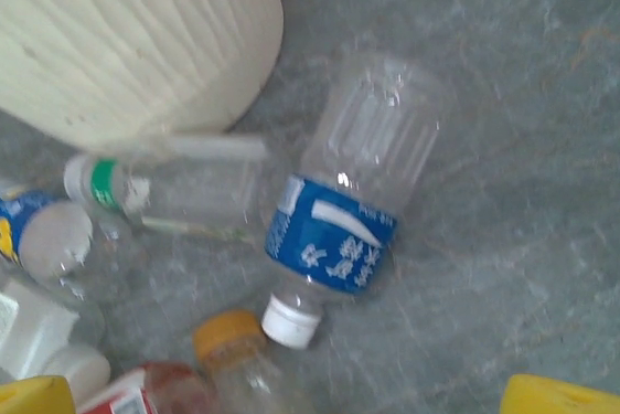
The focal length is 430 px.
physical length of the blue-labelled bottle seen at (332,230):
6.3 inches
the blue-labelled bottle seen at (332,230) physical width:
2.5 inches
the blue-labelled bottle seen at (332,230) range from camera:
8.5 inches
